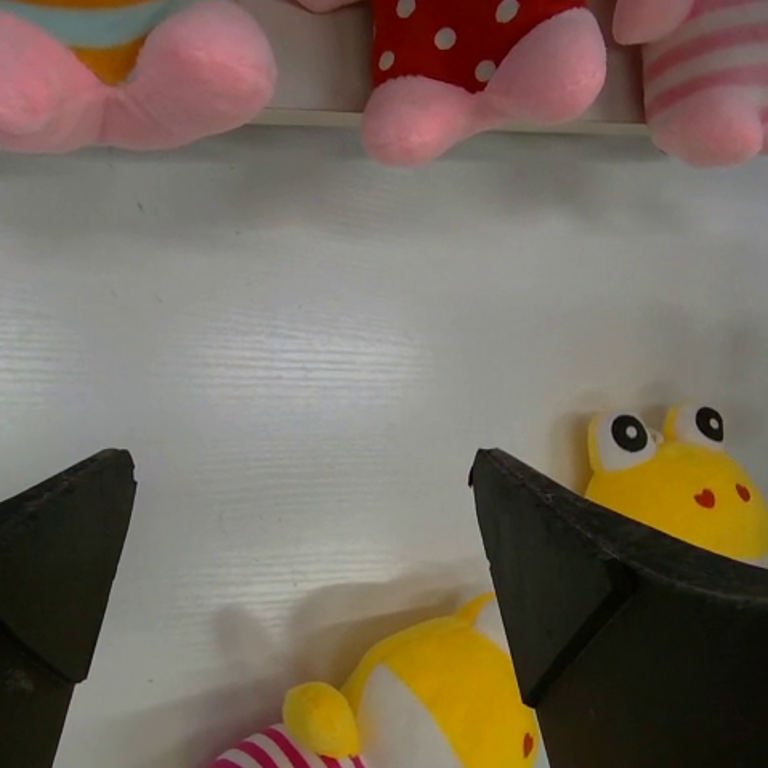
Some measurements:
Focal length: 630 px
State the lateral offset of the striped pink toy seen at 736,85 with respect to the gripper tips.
right by 205 mm
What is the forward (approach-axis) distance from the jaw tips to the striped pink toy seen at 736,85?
223 mm
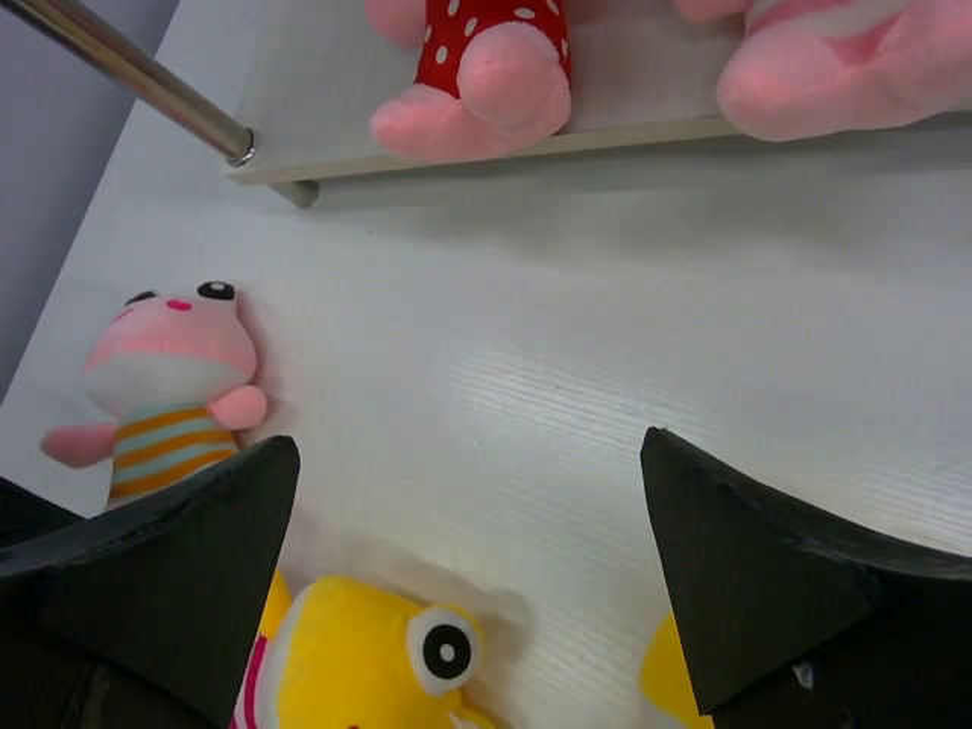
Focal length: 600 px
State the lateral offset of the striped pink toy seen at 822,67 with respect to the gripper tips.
right by 116 mm
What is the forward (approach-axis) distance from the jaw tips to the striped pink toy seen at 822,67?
121 mm
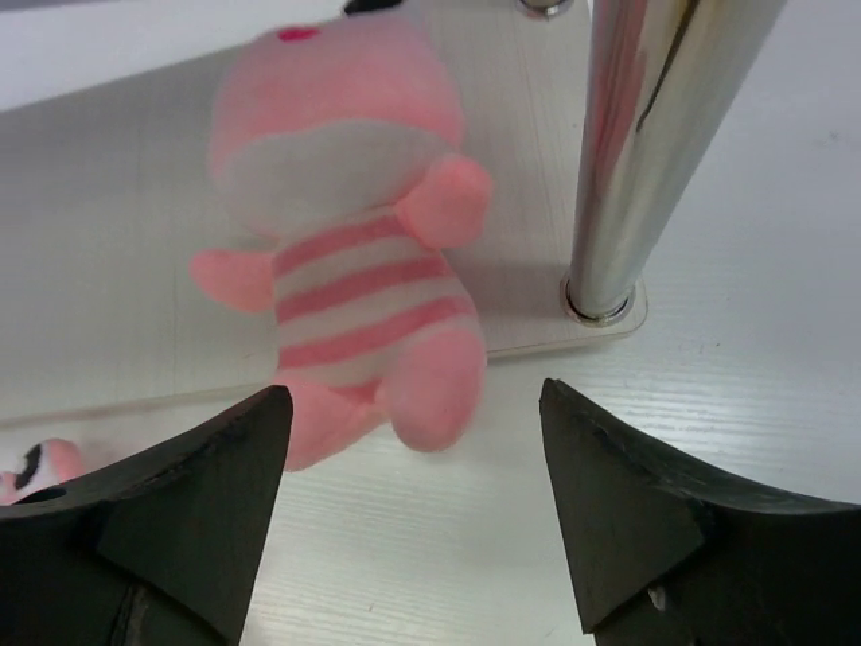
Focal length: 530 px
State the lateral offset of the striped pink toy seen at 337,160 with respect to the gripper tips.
left by 27 mm
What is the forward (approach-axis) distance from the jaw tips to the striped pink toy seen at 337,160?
77 mm
